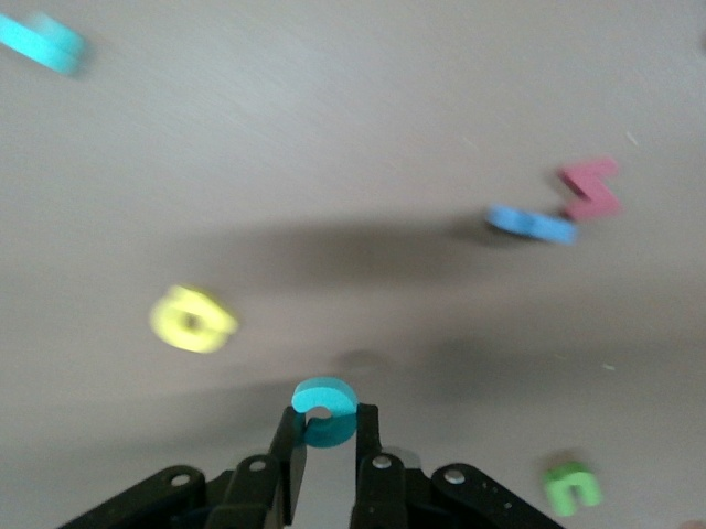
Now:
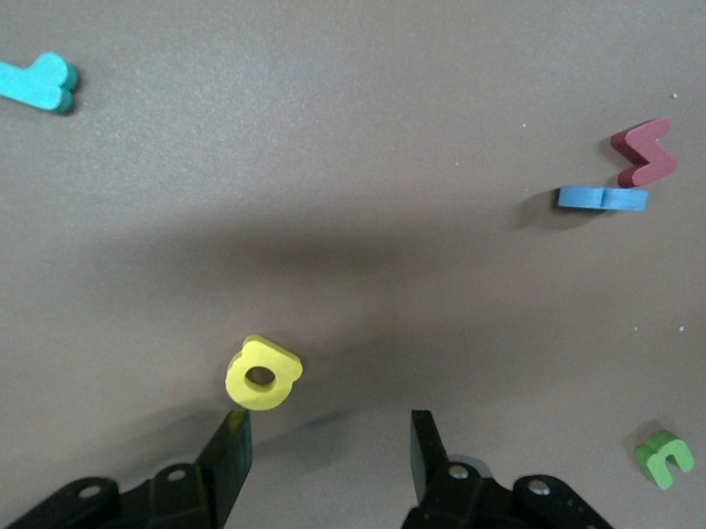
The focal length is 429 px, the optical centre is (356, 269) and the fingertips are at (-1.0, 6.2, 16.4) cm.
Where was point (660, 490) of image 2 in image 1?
[560, 516]
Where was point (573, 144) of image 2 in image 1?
[519, 171]
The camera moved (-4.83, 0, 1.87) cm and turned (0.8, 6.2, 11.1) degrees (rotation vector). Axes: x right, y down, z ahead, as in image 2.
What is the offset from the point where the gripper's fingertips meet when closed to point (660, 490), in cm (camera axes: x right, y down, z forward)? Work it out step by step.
In image 1: (560, 516)
Lens distortion: small
Without the rotation = (560, 516) rotated by (-0.8, -6.2, -11.1) degrees = (549, 474)
Shift in x = 549 - 660 = -111 px
Pixels from centre = 549 - 356 = 193 px
Depth = (focal length * move right - pixels from centre * move ahead) / shift = (429 * (-4.83) - 193 * 1.87) / (-111) = (-2072.07 - 360.91) / (-111) = -2432.98 / (-111) = 21.9 cm
Right of the camera ≈ 15.7 cm
Down from the camera ≈ 11.4 cm
Offset = (right, down, depth) - fingertips = (15.7, 11.4, 21.9) - (-1.0, 6.2, 16.4) = (16.7, 5.2, 5.5) cm
Between the fingers? no
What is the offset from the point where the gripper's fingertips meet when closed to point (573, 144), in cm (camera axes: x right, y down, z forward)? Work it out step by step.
In image 1: (519, 171)
Lens distortion: small
Without the rotation = (519, 171) rotated by (-0.8, -6.2, -11.1) degrees = (447, 156)
Shift in x = 447 - 573 = -126 px
Pixels from centre = 447 - 356 = 91 px
Depth = (focal length * move right - pixels from centre * move ahead) / shift = (429 * (-4.83) - 91 * 1.87) / (-126) = (-2072.07 - 170.17) / (-126) = -2242.24 / (-126) = 17.8 cm
Right of the camera = (x - centre x) * depth / focal length = (573 - 356) * 17.8 / 429 = 9.0 cm
Down from the camera = (y - centre y) * depth / focal length = (144 - 269) * 17.8 / 429 = -5.2 cm
Offset = (right, down, depth) - fingertips = (9.0, -5.2, 17.8) - (-1.0, 6.2, 16.4) = (10.0, -11.4, 1.4) cm
Between the fingers? no
